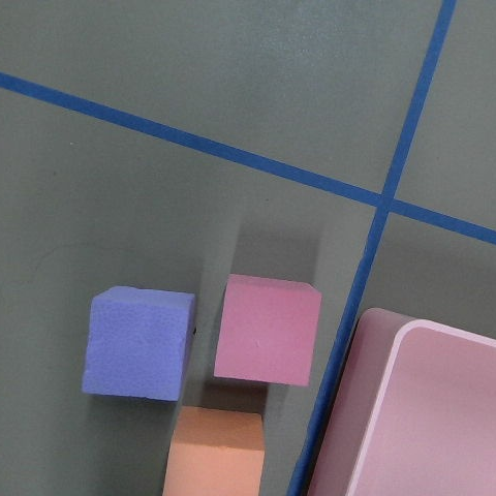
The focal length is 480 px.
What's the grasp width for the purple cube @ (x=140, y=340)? 0.058 metres.
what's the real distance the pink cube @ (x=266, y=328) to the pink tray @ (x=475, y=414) 0.190 metres.
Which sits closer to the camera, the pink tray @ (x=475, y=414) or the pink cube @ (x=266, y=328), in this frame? The pink cube.
